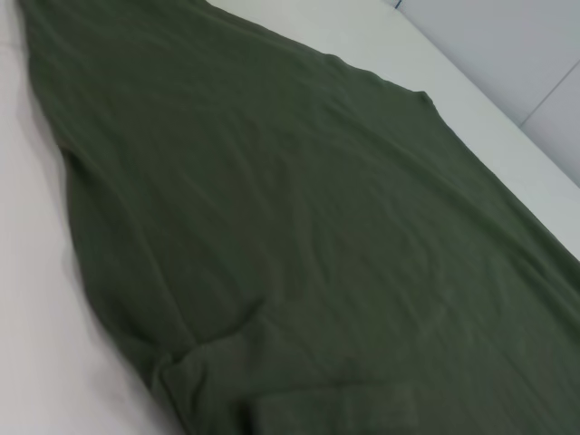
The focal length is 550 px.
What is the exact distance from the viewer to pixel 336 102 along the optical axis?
0.540 meters

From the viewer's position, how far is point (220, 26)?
0.503m

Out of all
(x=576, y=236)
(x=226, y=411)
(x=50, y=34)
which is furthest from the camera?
(x=576, y=236)

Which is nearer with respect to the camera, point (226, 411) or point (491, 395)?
point (226, 411)

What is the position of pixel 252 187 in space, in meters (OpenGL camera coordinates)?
(-0.020, 0.021, -0.343)

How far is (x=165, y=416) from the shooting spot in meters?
0.199

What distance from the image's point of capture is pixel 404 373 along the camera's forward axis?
287 mm

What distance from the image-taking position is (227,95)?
419mm

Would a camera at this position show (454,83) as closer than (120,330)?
No

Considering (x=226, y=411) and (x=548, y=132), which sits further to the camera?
(x=548, y=132)

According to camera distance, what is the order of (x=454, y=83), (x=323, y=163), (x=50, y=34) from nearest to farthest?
(x=50, y=34)
(x=323, y=163)
(x=454, y=83)

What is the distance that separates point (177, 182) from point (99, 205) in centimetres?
6.0

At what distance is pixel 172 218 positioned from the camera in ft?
0.916

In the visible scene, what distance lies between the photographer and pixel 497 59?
1.026 m

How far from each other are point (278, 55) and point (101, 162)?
302 millimetres

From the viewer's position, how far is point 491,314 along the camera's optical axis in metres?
0.387

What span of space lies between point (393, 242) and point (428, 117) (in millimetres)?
334

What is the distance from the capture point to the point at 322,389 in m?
0.245

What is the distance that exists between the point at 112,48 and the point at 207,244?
0.177 m

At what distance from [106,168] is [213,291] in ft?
0.272

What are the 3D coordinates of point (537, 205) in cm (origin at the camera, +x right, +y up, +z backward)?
(30.4, 1.9, -66.7)

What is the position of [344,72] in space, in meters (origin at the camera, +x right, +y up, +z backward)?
(0.067, 0.166, -0.617)
